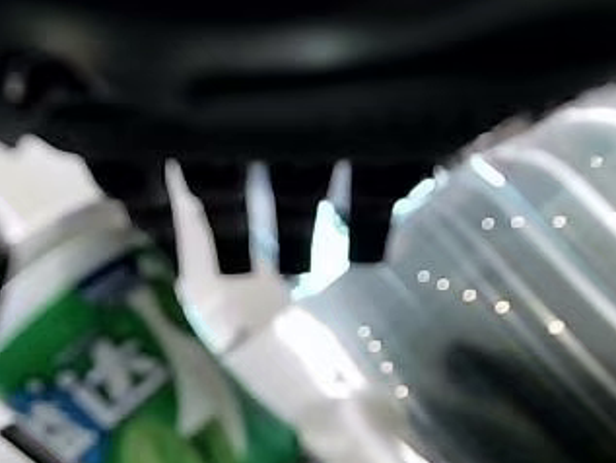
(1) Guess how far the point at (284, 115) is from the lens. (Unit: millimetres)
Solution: around 61 millimetres
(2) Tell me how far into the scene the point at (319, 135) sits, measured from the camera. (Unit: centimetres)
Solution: around 6.4 centimetres
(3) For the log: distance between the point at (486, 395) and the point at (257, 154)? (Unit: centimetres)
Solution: around 13.6 centimetres
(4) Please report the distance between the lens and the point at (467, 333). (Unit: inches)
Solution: around 7.6 inches
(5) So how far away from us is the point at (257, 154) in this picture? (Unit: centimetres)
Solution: around 6.8 centimetres
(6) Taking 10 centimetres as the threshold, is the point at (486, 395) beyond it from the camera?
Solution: yes
